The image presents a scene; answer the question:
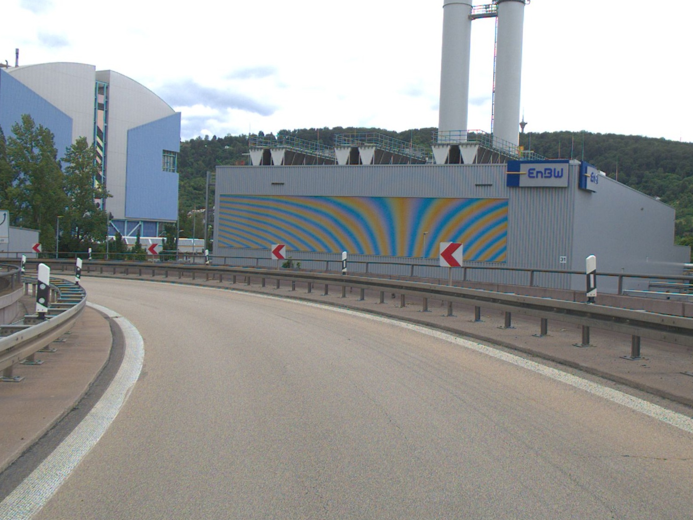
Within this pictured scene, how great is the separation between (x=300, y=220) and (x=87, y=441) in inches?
2545

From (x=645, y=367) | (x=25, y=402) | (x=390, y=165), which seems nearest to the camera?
(x=25, y=402)

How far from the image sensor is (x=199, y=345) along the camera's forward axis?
12953mm

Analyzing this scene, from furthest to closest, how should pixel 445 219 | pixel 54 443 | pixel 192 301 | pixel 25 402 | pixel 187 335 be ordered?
pixel 445 219 → pixel 192 301 → pixel 187 335 → pixel 25 402 → pixel 54 443

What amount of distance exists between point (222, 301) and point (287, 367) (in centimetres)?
1409

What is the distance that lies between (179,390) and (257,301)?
48.8 ft

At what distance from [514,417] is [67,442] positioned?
3875 mm

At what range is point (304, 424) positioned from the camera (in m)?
6.84

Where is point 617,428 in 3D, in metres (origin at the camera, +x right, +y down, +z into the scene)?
(2.32, 1.37, 6.29)

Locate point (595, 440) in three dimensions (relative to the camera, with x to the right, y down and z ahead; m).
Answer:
(1.97, 1.35, 5.83)

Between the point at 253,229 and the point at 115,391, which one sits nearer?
the point at 115,391

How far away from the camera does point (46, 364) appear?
10.2 meters

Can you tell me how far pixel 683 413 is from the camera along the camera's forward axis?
671 cm

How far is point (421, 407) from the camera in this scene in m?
7.32

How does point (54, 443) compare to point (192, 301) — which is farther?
point (192, 301)

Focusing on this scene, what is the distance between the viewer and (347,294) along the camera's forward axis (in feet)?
77.2

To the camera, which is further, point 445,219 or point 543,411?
point 445,219

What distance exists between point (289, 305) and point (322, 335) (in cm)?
738

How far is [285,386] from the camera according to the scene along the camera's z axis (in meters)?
8.80

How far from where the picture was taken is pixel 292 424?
6.82 metres

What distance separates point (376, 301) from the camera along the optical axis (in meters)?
21.1

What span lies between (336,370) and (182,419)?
10.1 ft

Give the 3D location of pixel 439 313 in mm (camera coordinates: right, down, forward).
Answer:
(2103, 1150, 16783)
